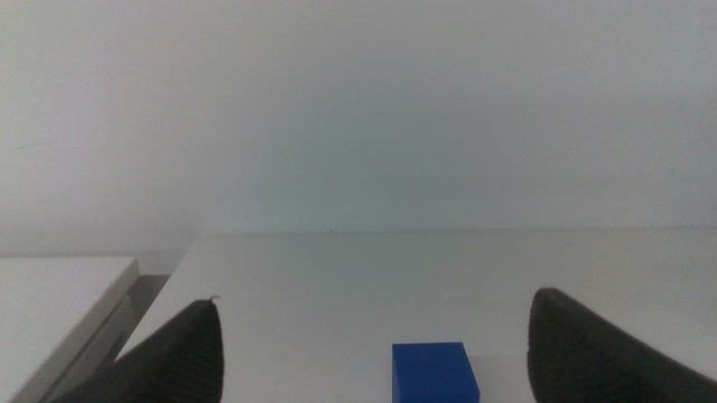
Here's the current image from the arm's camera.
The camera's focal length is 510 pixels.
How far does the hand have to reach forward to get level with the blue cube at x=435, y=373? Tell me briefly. Roughly 17.2 centimetres ahead of the tips.
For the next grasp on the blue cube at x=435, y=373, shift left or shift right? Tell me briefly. Right, that's it.
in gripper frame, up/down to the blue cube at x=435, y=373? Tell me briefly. 15.3 centimetres down in the wrist view.
